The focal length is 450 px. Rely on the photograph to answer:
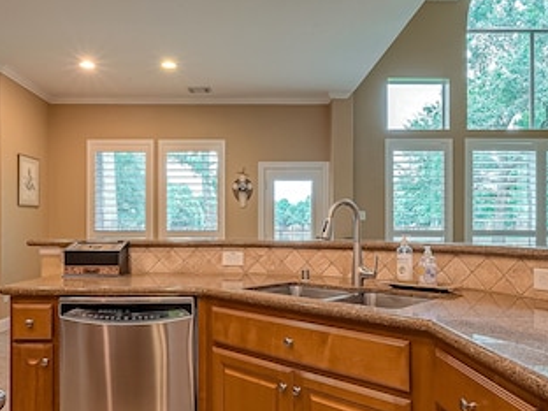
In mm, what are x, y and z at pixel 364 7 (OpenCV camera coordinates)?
(663, -1487, 3553)

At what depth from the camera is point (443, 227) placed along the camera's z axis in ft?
18.9

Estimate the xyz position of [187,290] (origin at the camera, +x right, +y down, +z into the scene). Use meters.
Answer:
(-0.39, 0.38, 1.93)

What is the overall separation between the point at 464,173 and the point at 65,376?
5.20 m

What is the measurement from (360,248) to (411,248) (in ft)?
0.78

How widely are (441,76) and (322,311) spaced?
5.12 meters

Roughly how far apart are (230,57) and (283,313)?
341 cm

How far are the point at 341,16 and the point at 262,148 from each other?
2.41 m

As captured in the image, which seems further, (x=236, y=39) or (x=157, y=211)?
(x=157, y=211)

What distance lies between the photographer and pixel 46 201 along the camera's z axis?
5.52m

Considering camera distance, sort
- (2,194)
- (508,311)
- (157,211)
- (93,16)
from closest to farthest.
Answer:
(508,311)
(93,16)
(2,194)
(157,211)

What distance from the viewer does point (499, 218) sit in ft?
18.9

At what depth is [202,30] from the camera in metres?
3.86

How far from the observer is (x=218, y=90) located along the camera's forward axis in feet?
18.3

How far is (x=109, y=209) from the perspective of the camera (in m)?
5.72

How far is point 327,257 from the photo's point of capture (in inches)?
93.1

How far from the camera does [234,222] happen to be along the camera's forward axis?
5.83 meters

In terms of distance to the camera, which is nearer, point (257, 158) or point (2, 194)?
point (2, 194)

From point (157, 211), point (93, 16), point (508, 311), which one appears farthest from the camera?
point (157, 211)

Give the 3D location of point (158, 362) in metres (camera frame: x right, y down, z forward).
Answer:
(-0.50, 0.68, 1.89)

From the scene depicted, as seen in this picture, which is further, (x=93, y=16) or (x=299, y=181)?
(x=299, y=181)

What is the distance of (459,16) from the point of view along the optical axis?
19.5ft

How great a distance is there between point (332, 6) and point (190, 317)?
266 cm
